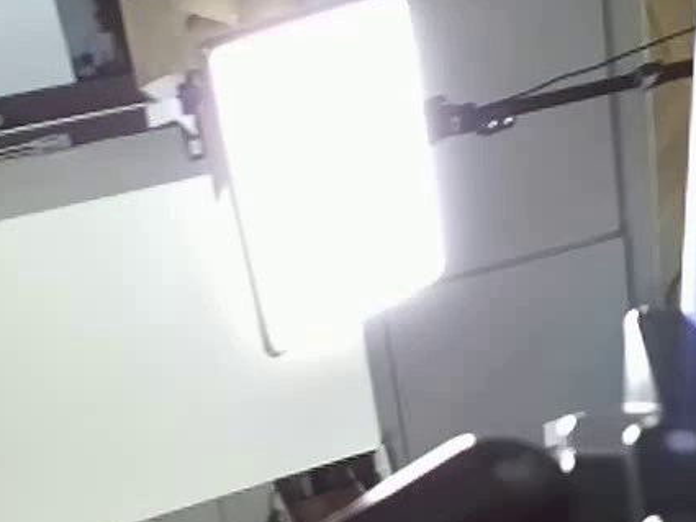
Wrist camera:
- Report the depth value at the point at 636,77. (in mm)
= 1480
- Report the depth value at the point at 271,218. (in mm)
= 1300
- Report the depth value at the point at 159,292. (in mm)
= 2642
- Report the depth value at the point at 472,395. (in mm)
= 2967
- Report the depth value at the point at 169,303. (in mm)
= 2657
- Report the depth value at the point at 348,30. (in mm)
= 1298
